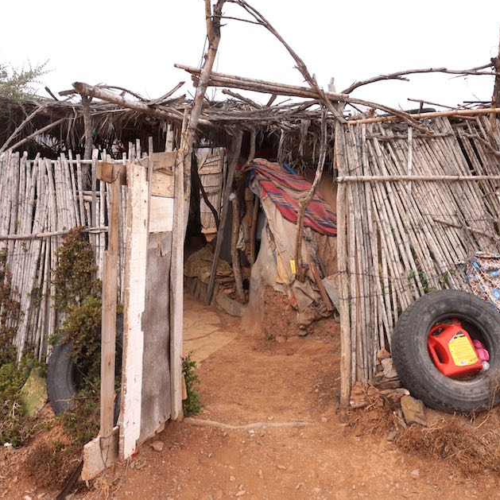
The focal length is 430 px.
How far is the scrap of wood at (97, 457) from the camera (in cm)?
282.6
